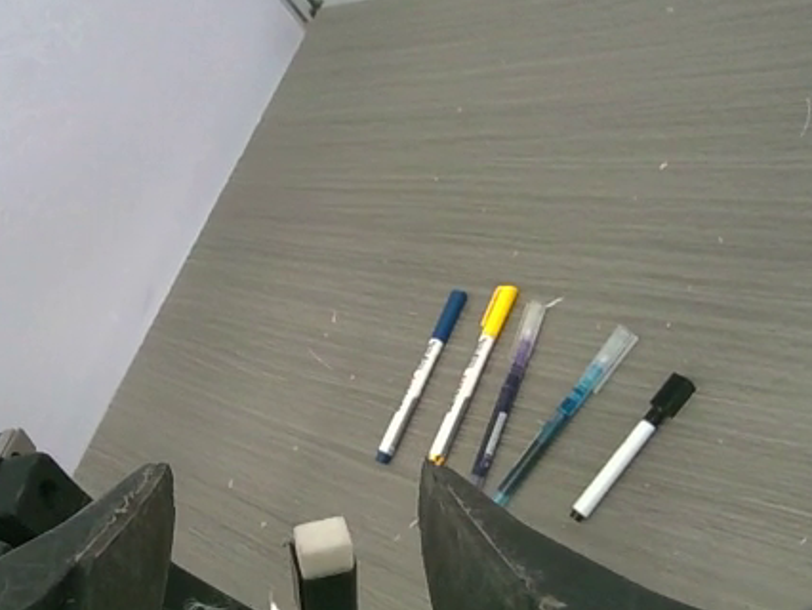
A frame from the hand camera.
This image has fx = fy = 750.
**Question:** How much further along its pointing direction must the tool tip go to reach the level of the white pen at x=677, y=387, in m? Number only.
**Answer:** 0.193

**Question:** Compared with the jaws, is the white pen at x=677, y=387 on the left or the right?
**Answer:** right

